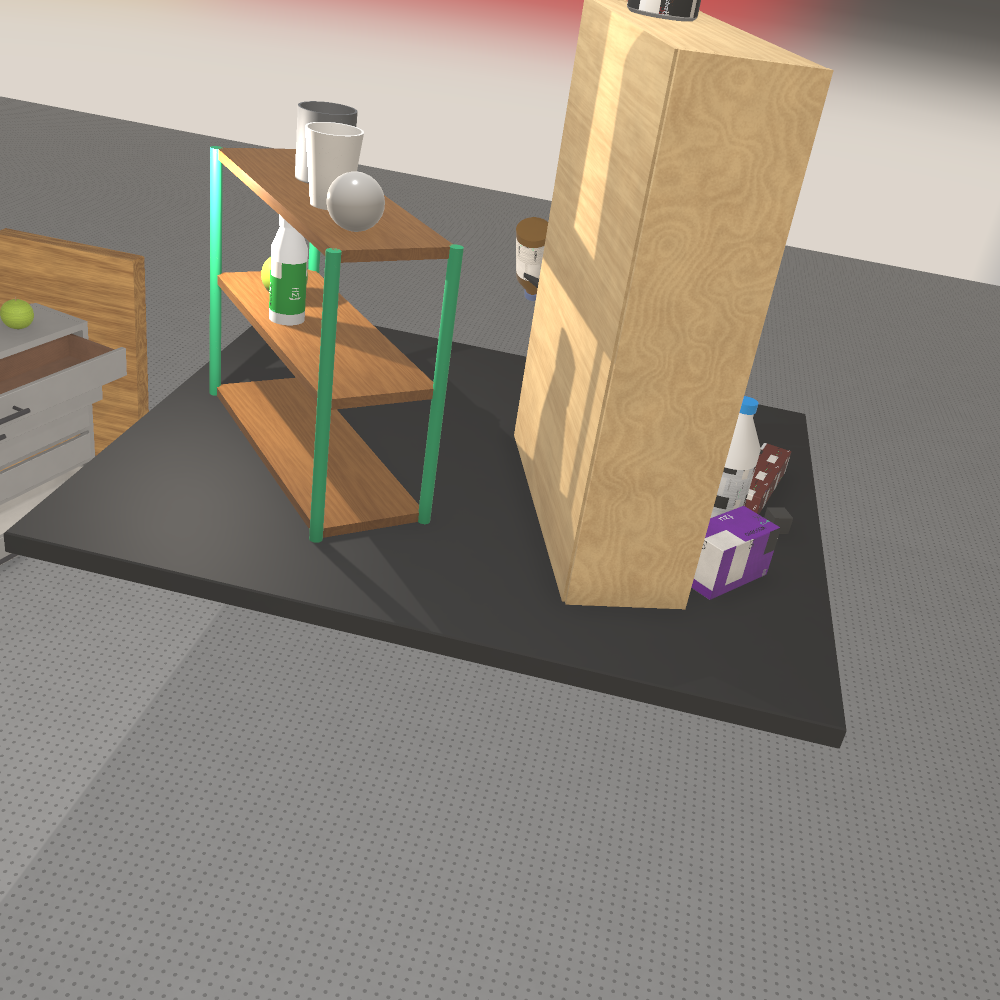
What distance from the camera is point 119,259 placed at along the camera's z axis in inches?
102.81

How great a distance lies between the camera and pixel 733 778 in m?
2.160

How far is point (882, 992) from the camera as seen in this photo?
1770mm

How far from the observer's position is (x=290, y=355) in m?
1.368

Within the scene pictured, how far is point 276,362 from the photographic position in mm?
1815

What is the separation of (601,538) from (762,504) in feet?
1.343

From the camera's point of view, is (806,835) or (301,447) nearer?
(301,447)

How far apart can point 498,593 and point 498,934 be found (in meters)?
0.746

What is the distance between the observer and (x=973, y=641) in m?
2.710

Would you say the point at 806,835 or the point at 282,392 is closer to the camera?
the point at 282,392

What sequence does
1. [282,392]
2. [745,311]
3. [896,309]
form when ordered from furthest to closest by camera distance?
[896,309] > [282,392] > [745,311]

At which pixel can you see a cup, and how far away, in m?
(330,156), 1.270 m

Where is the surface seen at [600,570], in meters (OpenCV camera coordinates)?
(0.121, 0.085, 1.298)

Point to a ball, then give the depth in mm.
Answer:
(355, 201), 1205 mm

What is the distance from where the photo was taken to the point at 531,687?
2318mm

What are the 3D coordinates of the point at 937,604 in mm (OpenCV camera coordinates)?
(1155, 276, 2839)

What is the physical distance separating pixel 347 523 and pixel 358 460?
17.1 cm

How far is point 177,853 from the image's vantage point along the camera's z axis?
71.49 inches

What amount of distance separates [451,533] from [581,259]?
15.40 inches
